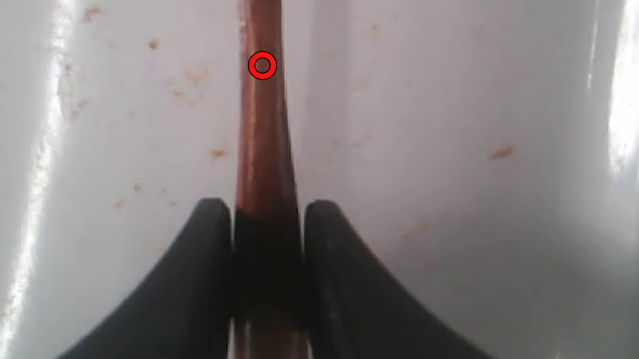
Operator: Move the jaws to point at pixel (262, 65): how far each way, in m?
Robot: 0.001 m to the right and 0.042 m up.
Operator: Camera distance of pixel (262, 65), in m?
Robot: Approx. 0.107 m.
